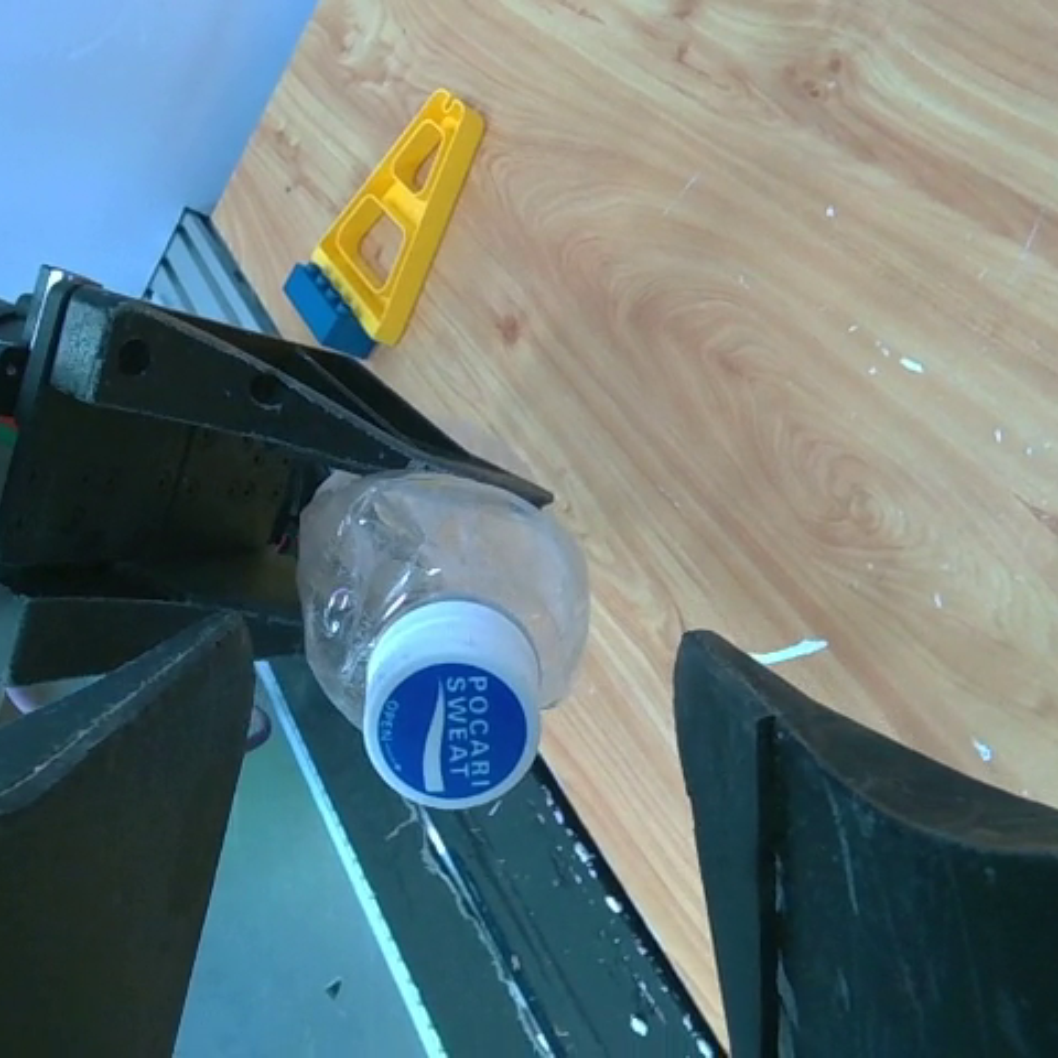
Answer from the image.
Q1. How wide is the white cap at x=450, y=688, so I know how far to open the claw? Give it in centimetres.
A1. 2.8

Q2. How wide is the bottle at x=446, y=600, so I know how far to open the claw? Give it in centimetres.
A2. 6.1

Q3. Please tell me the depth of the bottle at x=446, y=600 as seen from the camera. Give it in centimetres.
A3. 17.2

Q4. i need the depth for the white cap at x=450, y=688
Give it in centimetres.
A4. 15.3

